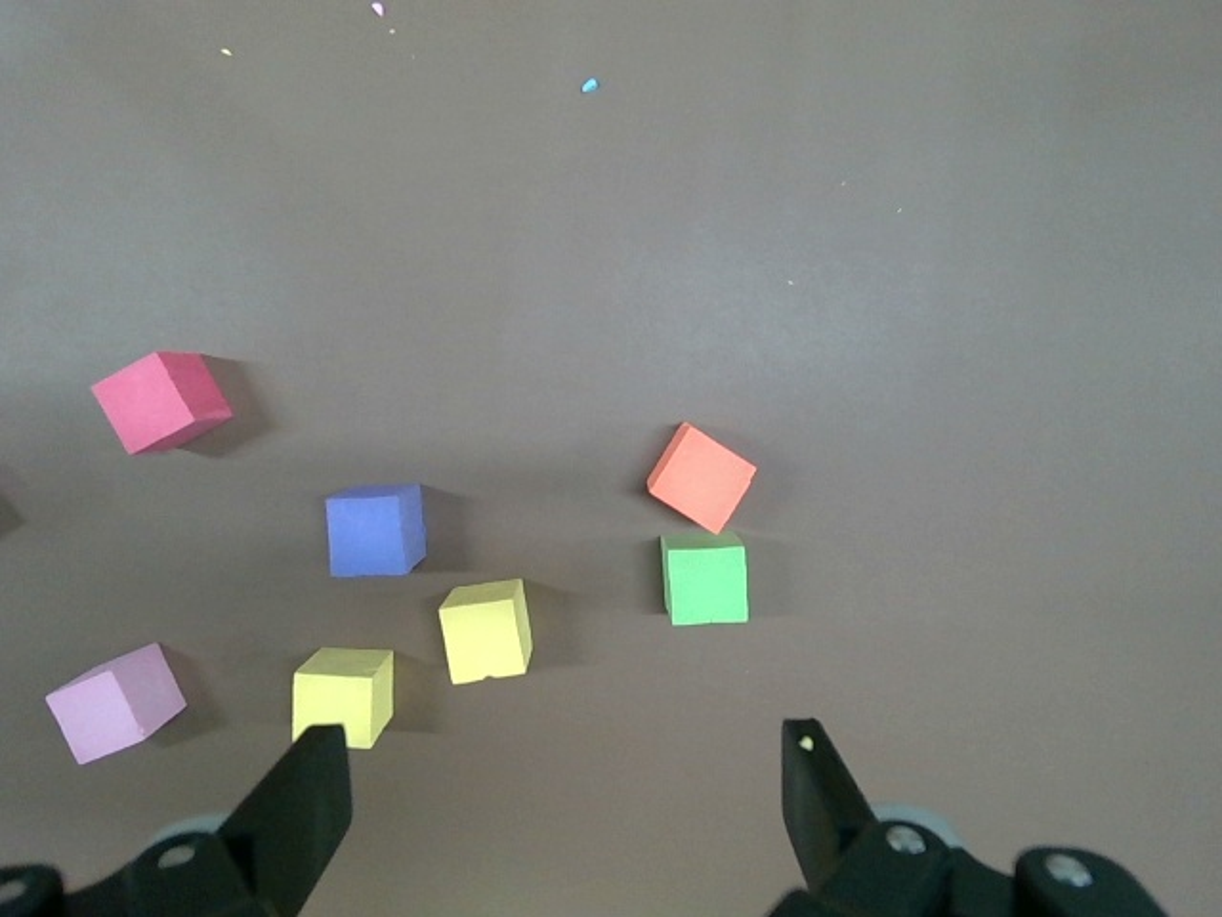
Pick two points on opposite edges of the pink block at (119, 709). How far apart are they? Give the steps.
Real span ≈ 6.5 cm
Opposite edges: (99, 668), (136, 741)
Span in the image = sqrt((136 - 99)^2 + (741 - 668)^2) = 82 px
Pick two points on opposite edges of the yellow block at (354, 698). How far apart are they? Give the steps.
Real span ≈ 7.7 cm
Opposite edges: (293, 698), (392, 698)
Span in the image = 392 - 293 = 99 px
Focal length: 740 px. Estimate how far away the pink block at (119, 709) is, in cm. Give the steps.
Depth = focal length * real span / span in the image = 740 * 6.5 / 82 = 58.7 cm
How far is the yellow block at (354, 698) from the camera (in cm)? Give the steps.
Depth = focal length * real span / span in the image = 740 * 7.7 / 99 = 57.6 cm
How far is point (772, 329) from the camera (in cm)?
59.5
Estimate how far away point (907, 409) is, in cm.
60.0
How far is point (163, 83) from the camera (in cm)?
58.2
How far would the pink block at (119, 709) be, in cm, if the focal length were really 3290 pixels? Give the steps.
Depth = focal length * real span / span in the image = 3290 * 6.5 / 82 = 260.8 cm
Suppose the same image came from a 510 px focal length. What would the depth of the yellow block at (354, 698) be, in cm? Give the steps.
Depth = focal length * real span / span in the image = 510 * 7.7 / 99 = 39.7 cm
